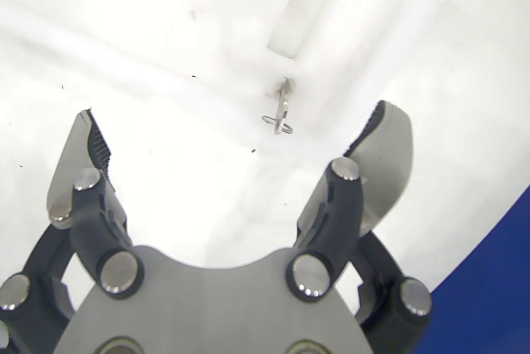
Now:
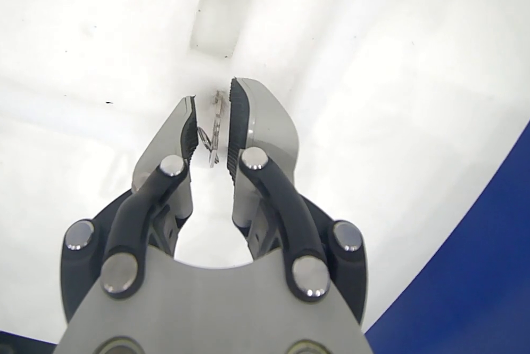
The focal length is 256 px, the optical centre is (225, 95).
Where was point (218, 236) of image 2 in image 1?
[246, 225]
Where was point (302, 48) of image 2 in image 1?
[356, 59]
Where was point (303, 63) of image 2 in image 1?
[355, 71]
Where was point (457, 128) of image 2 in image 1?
[482, 154]
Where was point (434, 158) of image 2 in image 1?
[457, 179]
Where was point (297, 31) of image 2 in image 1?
[355, 44]
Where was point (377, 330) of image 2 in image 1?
hidden
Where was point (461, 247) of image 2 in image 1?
[473, 272]
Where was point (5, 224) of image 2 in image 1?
hidden
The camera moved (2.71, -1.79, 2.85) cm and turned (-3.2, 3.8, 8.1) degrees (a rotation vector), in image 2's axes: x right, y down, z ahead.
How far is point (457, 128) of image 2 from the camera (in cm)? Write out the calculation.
Match in image 1: (482, 154)
Lens distortion: too large to triangulate
Estimated depth ≈ 18.6 cm
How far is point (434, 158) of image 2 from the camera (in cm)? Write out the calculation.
Match in image 1: (457, 179)
Lens distortion: too large to triangulate
Estimated depth ≈ 19.7 cm
